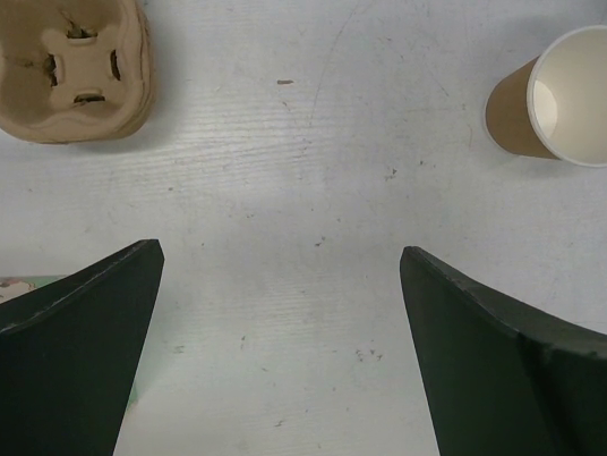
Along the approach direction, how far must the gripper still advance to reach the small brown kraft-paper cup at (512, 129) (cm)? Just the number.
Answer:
16.0
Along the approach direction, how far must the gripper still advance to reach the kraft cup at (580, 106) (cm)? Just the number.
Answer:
20.3
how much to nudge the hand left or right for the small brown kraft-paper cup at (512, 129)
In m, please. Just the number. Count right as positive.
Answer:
0.157
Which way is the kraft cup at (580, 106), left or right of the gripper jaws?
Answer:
right
